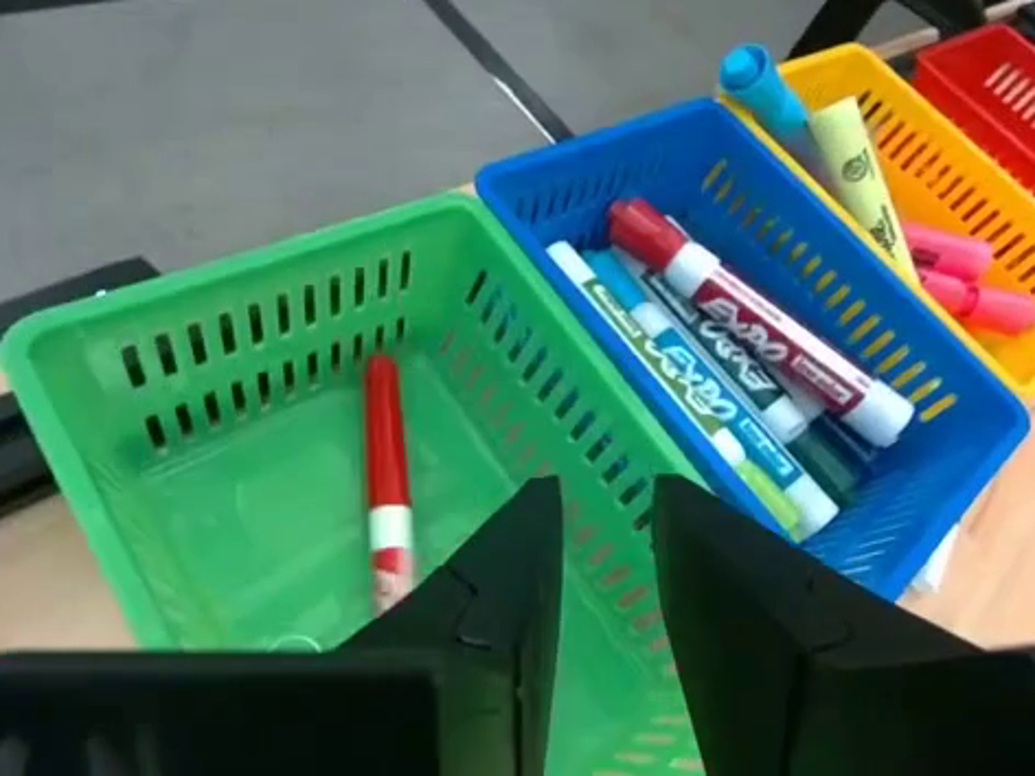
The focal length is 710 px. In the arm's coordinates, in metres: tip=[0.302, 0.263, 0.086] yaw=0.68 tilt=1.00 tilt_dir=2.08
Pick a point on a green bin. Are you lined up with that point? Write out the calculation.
Green bin: pixel (259, 404)
Spot straight below the gripper: (491, 667)
Gap right in the image: about -0.070 m
Gap up in the image: about 0.059 m
Image right, in the arm's axes = (cos(yaw), sin(yaw)) = (cos(0.68), sin(0.68)) = (0.778, 0.629)
Image up, in the arm's axes = (-sin(yaw), cos(yaw)) = (-0.629, 0.778)
Move = gap right * image right + gap up * image up = -0.070 * (0.778, 0.629) + 0.059 * (-0.629, 0.778) = (-0.092, 0.002) m
Goal = tip + move = (0.302, 0.263) + (-0.092, 0.002) = (0.210, 0.265) m
Length of the move = sqrt((-0.092)^2 + 0.002^2) = 0.092 m
Lined up (within 0.02 m)? 0.092 >= 0.02, so no
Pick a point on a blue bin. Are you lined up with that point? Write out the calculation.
Blue bin: pixel (860, 279)
Spot straight below the gripper: (491, 667)
Gap right in the image: about 0.112 m
Gap up in the image: about 0.122 m
Image right, in the arm's axes = (cos(yaw), sin(yaw)) = (cos(0.68), sin(0.68)) = (0.778, 0.629)
Image up, in the arm's axes = (-sin(yaw), cos(yaw)) = (-0.629, 0.778)
Move = gap right * image right + gap up * image up = 0.112 * (0.778, 0.629) + 0.122 * (-0.629, 0.778) = (0.010, 0.165) m
Goal = tip + move = (0.302, 0.263) + (0.010, 0.165) = (0.312, 0.428) m
Length of the move = sqrt(0.010^2 + 0.165^2) = 0.165 m
Lined up (within 0.02 m)? 0.165 >= 0.02, so no
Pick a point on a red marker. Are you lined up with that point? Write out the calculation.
Red marker: pixel (387, 481)
Spot straight below the gripper: (491, 667)
Gap right in the image: about -0.034 m
Gap up in the image: about 0.041 m
Image right, in the arm's axes = (cos(yaw), sin(yaw)) = (cos(0.68), sin(0.68)) = (0.778, 0.629)
Image up, in the arm's axes = (-sin(yaw), cos(yaw)) = (-0.629, 0.778)
Move = gap right * image right + gap up * image up = -0.034 * (0.778, 0.629) + 0.041 * (-0.629, 0.778) = (-0.052, 0.011) m
Goal = tip + move = (0.302, 0.263) + (-0.052, 0.011) = (0.250, 0.274) m
Length of the move = sqrt((-0.052)^2 + 0.011^2) = 0.053 m
Lined up (within 0.02 m)? 0.053 >= 0.02, so no
